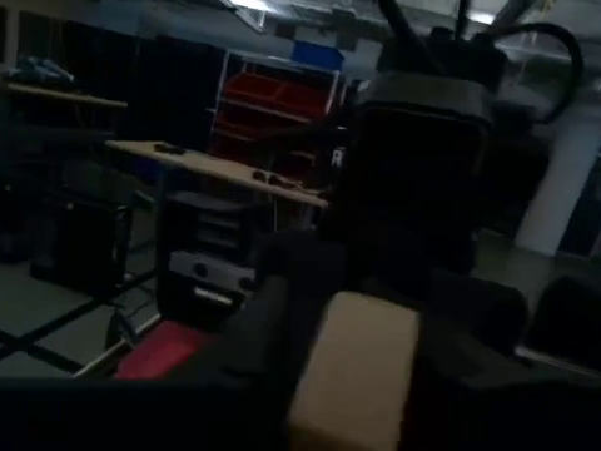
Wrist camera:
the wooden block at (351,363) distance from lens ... 3 in
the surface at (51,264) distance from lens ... 90 in
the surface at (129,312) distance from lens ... 88 in
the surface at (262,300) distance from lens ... 4 in
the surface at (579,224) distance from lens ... 172 in
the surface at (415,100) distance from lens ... 6 in
